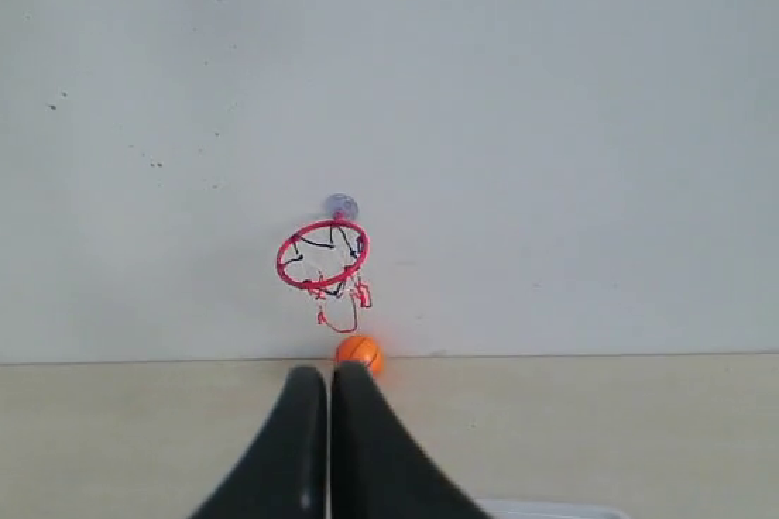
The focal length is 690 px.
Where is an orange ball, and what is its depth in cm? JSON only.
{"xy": [359, 353], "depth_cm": 86.2}
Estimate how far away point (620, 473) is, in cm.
68.4
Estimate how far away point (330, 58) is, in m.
0.687
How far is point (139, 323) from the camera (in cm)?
100.3
